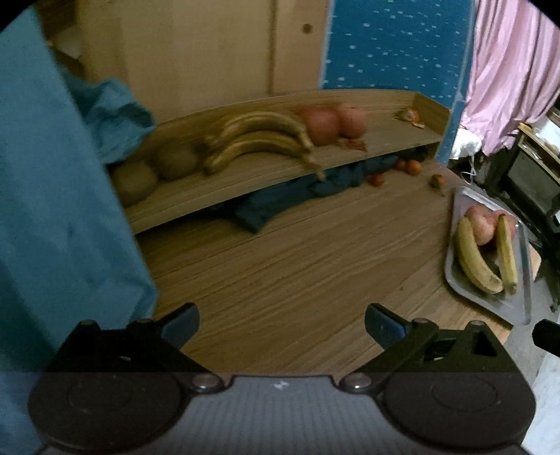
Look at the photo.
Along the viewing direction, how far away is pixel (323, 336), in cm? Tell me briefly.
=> Pixel (323, 336) is at a depth of 26.5cm.
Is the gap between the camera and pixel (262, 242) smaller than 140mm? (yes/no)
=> no
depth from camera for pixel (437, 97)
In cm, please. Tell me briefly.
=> Relative to the camera, pixel (437, 97) sits at a depth of 49.6cm.
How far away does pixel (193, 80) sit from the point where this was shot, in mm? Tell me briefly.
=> The z-distance from the camera to pixel (193, 80) is 288mm.
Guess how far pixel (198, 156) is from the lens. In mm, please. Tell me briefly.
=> The z-distance from the camera to pixel (198, 156) is 307mm.
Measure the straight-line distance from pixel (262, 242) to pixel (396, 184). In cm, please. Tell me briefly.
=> The real-world distance between pixel (262, 242) and pixel (396, 184) is approximately 28.5cm.
